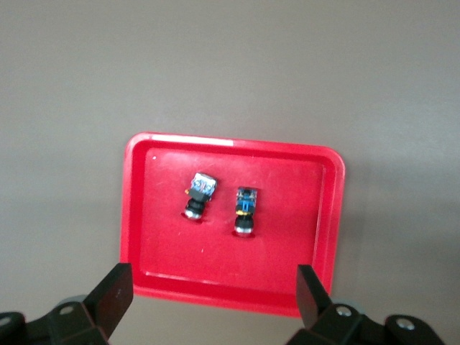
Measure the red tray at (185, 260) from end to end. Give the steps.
Real size ≈ 33.3 cm
Edges: (122, 214), (337, 233)
Size in the image = √((337 − 122)² + (233 − 214)²) = 216 px
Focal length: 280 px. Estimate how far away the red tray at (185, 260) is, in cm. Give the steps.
Depth = focal length × real size / size in the image = 280 × 33.3 / 216 = 43.2 cm
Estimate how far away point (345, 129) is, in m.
0.422
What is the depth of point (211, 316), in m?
0.470
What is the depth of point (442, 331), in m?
0.435
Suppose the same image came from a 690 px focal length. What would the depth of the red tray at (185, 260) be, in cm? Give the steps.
Depth = focal length × real size / size in the image = 690 × 33.3 / 216 = 106.4 cm
